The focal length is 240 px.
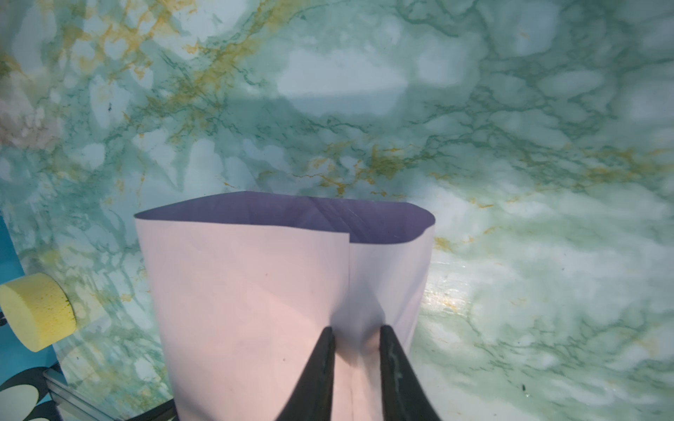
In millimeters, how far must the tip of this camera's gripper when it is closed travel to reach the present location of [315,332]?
15

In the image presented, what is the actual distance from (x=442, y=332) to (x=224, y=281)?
144 millimetres

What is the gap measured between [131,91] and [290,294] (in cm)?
23.5

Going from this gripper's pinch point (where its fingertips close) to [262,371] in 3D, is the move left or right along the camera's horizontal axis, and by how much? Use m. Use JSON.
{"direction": "left", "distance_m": 0.043}

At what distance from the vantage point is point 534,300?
0.14 meters

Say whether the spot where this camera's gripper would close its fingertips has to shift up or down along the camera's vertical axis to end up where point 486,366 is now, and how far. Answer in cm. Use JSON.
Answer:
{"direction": "down", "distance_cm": 5.2}

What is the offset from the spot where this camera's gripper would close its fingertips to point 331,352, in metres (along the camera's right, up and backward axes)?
(-0.007, 0.002, 0.011)

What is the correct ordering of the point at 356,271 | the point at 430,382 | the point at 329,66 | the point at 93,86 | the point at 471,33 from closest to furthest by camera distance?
the point at 356,271
the point at 471,33
the point at 329,66
the point at 430,382
the point at 93,86

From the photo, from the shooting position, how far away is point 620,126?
0.368 ft

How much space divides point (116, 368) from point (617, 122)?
577 millimetres

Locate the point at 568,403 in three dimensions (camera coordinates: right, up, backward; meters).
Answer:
(0.137, -0.117, -0.149)

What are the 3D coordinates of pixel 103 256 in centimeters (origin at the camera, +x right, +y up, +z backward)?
(-29.3, -5.5, -27.9)

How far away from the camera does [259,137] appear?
17.4 cm

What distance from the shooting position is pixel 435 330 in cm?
16.6

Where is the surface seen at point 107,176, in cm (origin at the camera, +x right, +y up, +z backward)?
(-24.8, 2.8, -24.0)

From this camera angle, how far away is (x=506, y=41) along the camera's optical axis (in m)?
0.12

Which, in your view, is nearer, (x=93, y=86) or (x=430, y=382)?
(x=430, y=382)

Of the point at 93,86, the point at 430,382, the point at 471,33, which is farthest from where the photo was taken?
the point at 93,86

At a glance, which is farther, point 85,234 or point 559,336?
point 85,234

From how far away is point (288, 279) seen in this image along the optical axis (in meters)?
0.09

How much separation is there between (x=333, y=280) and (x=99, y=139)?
11.55 inches

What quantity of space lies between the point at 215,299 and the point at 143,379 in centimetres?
35.2

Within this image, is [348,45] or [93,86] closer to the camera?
[348,45]

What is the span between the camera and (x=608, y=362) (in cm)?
13.7

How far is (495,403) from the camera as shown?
165 millimetres

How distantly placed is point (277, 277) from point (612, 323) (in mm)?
183

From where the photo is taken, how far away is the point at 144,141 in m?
0.21
